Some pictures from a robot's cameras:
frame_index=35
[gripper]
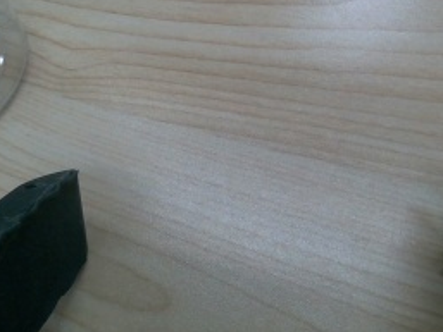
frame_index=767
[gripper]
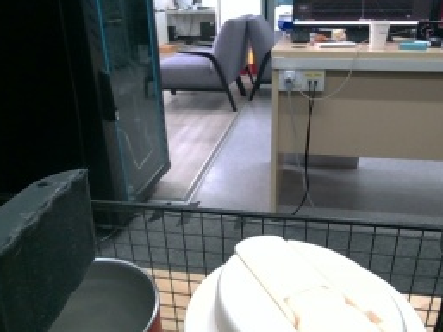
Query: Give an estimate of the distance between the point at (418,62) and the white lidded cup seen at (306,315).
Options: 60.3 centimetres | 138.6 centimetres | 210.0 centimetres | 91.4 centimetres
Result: 138.6 centimetres
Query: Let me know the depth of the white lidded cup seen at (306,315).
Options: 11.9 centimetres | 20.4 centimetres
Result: 11.9 centimetres
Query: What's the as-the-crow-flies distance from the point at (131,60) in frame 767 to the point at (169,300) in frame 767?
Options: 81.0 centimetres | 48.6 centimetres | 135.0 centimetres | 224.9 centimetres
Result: 135.0 centimetres
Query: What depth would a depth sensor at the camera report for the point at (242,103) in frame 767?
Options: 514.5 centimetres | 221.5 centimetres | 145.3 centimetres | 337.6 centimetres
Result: 337.6 centimetres
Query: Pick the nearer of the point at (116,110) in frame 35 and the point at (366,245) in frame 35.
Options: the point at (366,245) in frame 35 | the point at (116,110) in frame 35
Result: the point at (366,245) in frame 35
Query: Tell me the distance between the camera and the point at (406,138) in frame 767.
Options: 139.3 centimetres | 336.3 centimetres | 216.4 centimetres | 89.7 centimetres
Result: 139.3 centimetres
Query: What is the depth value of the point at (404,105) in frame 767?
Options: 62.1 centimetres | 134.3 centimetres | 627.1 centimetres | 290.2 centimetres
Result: 134.3 centimetres
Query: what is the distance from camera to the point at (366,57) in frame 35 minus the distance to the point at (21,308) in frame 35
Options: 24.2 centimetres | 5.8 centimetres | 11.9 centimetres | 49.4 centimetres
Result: 5.8 centimetres
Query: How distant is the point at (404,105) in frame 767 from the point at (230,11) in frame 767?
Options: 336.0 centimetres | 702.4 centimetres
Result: 336.0 centimetres
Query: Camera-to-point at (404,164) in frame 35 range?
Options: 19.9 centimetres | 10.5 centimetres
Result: 10.5 centimetres
